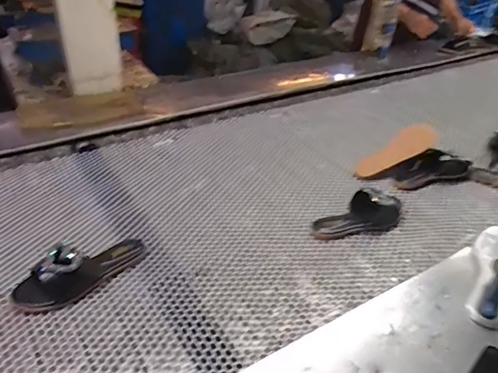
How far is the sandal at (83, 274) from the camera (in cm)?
79.3
